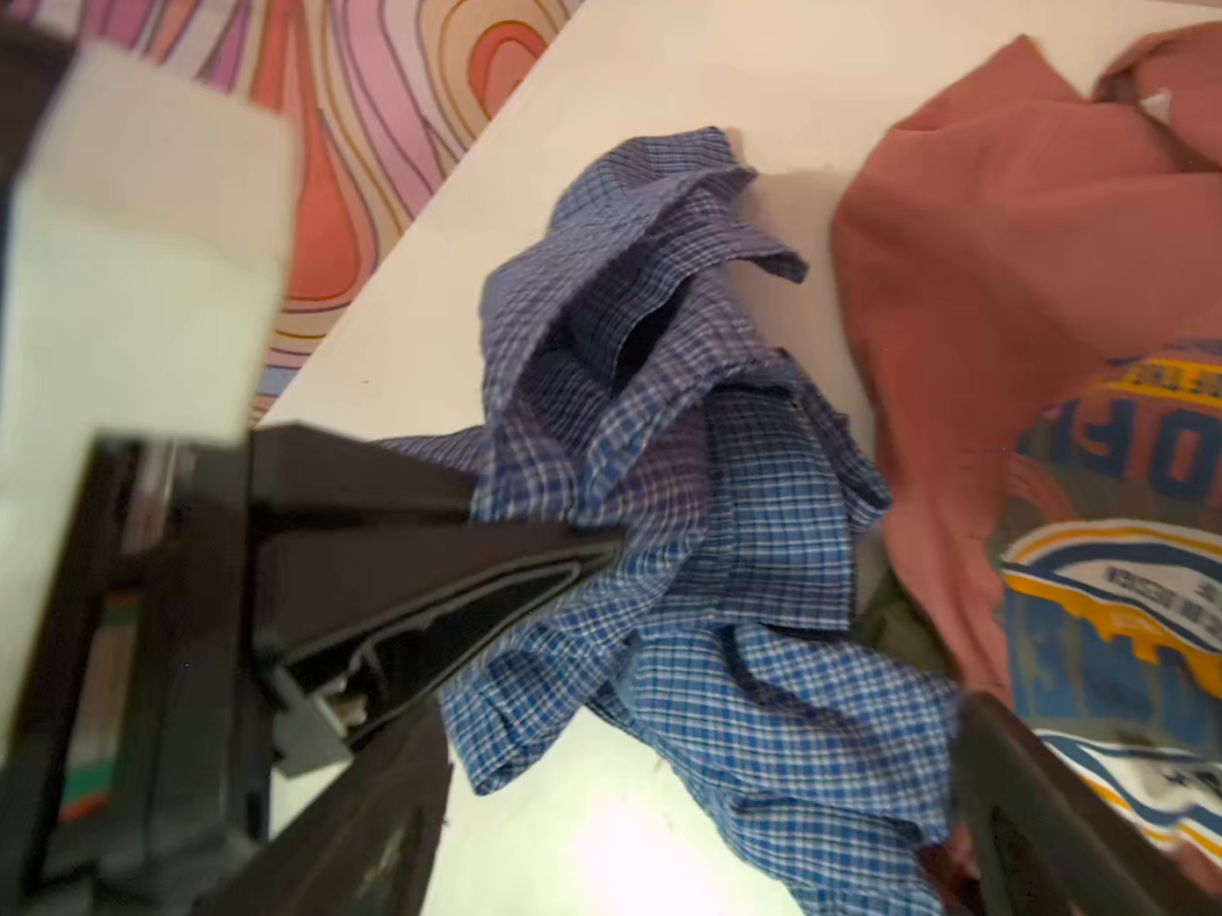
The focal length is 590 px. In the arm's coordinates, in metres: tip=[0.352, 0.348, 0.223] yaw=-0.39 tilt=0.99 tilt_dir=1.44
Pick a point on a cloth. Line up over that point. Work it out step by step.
Cloth: pixel (1210, 310)
Where the gripper would land: (834, 720)
Error right in the picture ≈ 0.137 m
Error up in the picture ≈ 0.108 m
Picture right, in the arm's axes = (cos(yaw), sin(yaw)) = (cos(-0.39), sin(-0.39)) = (0.925, -0.380)
Picture up, in the arm's axes = (-sin(yaw), cos(yaw)) = (0.380, 0.925)
Move = error right · picture right + error up · picture up = 0.137 · (0.925, -0.380) + 0.108 · (0.380, 0.925) = (0.168, 0.048) m
Target = tip + move = (0.352, 0.348) + (0.168, 0.048) = (0.520, 0.396) m
Distance to move = √(0.168² + 0.048²) = 0.175 m
Lined up before moving (within 0.02 m)? 0.175 ≥ 0.02, so no
